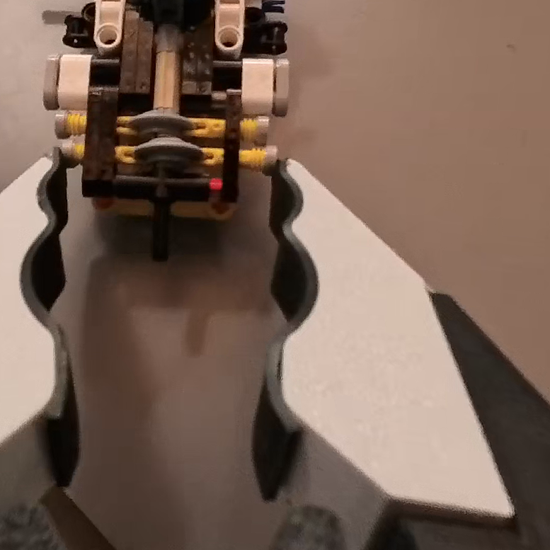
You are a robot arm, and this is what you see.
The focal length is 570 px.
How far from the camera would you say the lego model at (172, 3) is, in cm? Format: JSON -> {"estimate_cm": 13.7}
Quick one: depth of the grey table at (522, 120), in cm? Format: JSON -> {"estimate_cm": 19.4}
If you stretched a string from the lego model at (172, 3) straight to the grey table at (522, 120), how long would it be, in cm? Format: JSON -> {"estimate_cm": 11.9}
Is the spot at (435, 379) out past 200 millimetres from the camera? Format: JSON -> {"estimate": false}
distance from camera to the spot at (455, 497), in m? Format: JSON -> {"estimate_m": 0.070}
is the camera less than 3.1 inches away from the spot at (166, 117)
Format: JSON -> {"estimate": false}
